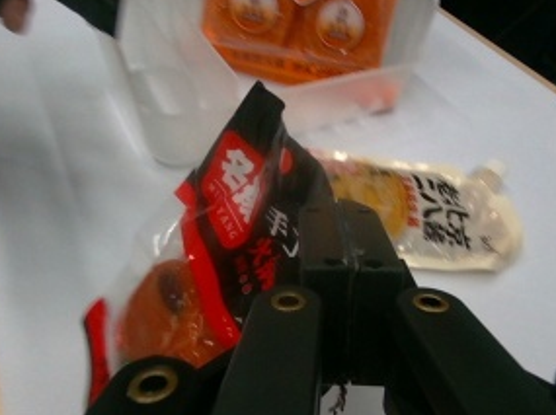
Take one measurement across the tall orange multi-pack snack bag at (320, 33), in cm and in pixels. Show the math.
Actual span ≈ 14.5 cm
Endpoints: (205, 33), (387, 33)
Apparent span = 387 - 205 = 182 px
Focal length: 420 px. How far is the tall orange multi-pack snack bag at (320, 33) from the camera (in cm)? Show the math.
Depth = focal length × actual span / apparent span = 420 × 14.5 / 182 = 33.5 cm
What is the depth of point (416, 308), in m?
0.07
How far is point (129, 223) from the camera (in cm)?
25.8
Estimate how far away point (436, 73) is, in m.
0.42
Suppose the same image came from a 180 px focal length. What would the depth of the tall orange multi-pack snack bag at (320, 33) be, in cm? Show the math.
Depth = focal length × actual span / apparent span = 180 × 14.5 / 182 = 14.3 cm
